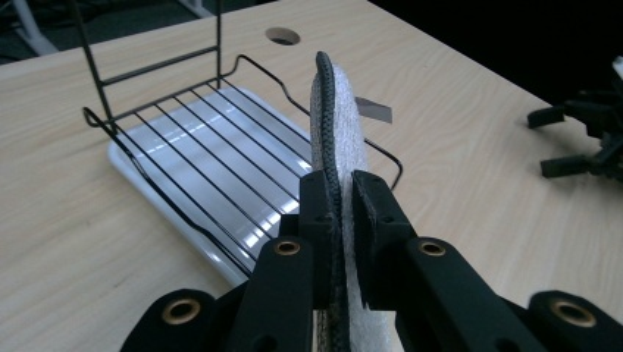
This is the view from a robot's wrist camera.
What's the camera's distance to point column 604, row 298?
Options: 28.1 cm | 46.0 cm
28.1 cm

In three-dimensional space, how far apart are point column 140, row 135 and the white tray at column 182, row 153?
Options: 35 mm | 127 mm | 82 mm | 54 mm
35 mm

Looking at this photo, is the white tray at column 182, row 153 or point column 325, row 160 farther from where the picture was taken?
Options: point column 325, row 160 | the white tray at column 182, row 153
the white tray at column 182, row 153

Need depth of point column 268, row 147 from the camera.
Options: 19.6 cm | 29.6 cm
29.6 cm

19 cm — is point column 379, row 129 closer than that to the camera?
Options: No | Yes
No

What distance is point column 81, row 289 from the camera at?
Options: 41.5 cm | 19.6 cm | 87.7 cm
19.6 cm

